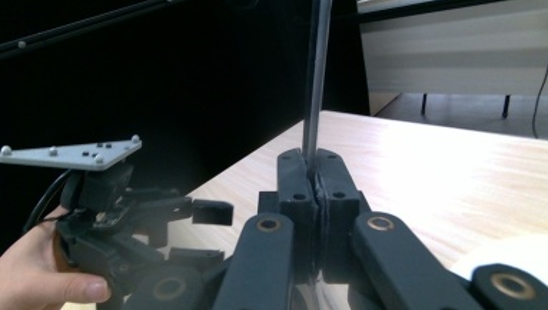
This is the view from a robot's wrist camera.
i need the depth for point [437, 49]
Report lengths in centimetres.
about 137.4 centimetres

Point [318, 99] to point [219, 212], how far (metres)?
about 0.230 metres

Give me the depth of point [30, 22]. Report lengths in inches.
about 38.7 inches

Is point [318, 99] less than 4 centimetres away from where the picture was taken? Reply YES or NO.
NO

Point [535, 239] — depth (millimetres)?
about 275 millimetres

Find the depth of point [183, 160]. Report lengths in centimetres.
about 139.0 centimetres

